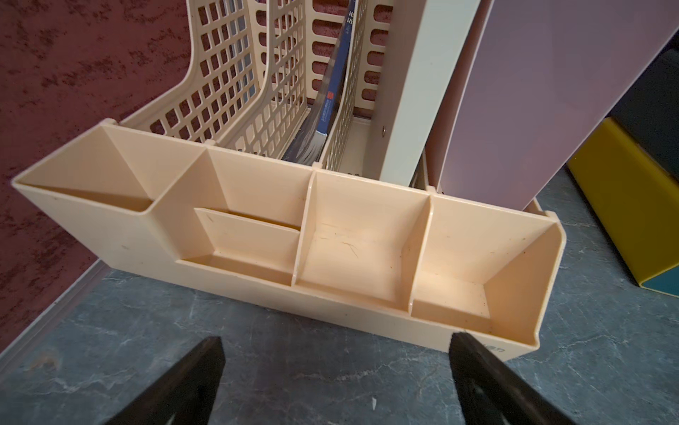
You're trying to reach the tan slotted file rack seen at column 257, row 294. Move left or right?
Measured against the claw, the tan slotted file rack lies left.
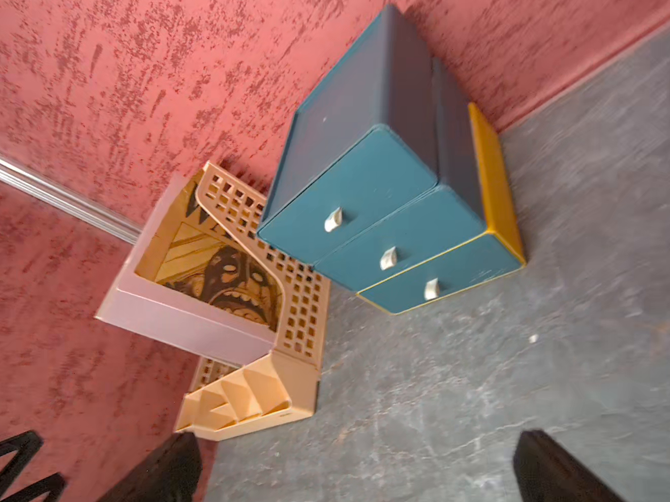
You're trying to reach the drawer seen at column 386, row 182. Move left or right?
Measured against the claw, the drawer seen at column 386, row 182 lies right.
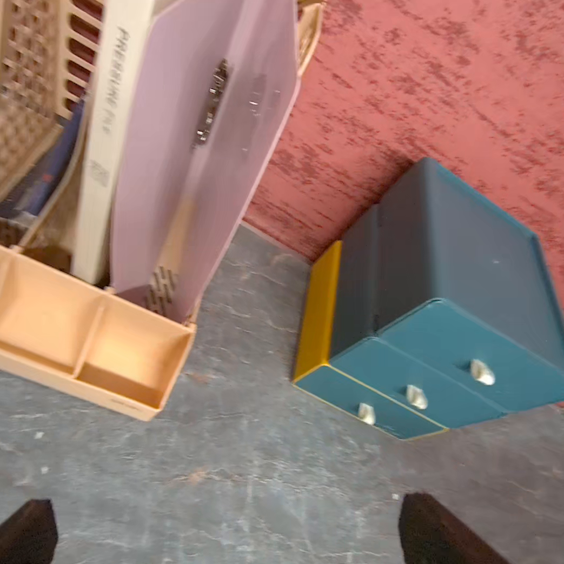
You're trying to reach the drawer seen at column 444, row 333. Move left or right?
Measured against the claw, the drawer lies right.
